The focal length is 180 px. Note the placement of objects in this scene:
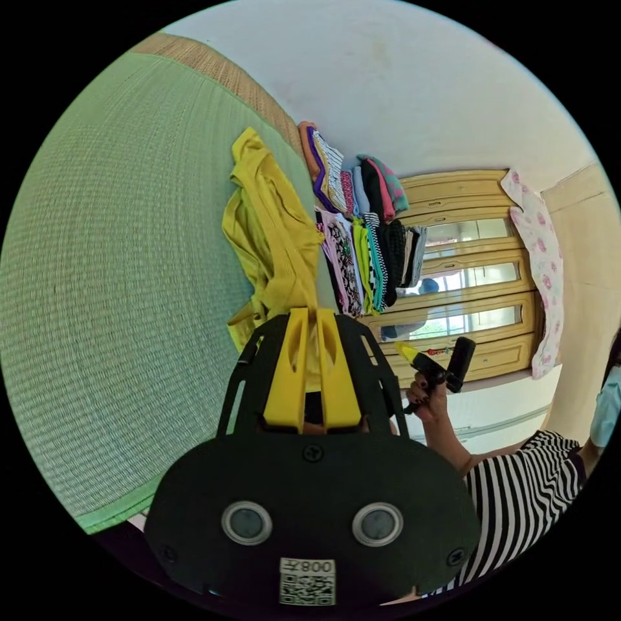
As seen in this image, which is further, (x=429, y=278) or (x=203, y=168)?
(x=429, y=278)

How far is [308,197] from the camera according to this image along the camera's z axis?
2.625 ft

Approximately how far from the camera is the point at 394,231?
1.319 meters

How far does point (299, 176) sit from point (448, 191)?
5.873 ft

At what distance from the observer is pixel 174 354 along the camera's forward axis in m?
0.216

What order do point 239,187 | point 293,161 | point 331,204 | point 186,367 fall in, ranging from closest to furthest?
point 186,367
point 239,187
point 293,161
point 331,204

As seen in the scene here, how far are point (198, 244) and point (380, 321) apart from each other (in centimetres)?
207.3

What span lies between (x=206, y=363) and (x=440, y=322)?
2.198 metres

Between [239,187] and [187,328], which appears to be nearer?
[187,328]

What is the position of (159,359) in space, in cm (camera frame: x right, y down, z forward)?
(-21.0, 5.9, 19.4)

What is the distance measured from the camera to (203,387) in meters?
0.247

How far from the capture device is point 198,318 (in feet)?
0.866

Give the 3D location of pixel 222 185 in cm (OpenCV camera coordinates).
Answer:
(-20.5, -29.7, 32.0)

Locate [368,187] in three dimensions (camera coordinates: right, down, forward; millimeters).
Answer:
(466, -1077, 1257)

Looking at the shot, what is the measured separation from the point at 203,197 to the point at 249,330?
28.7 cm

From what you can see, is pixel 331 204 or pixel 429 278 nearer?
pixel 331 204

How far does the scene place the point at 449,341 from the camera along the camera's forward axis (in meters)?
1.724

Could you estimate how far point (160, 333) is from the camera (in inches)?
7.97

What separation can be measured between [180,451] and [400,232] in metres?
1.711

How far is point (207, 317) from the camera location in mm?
280

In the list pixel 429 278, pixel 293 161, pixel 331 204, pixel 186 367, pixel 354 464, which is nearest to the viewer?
pixel 354 464

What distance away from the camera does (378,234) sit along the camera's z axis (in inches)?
31.08

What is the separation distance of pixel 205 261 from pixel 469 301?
7.601 feet
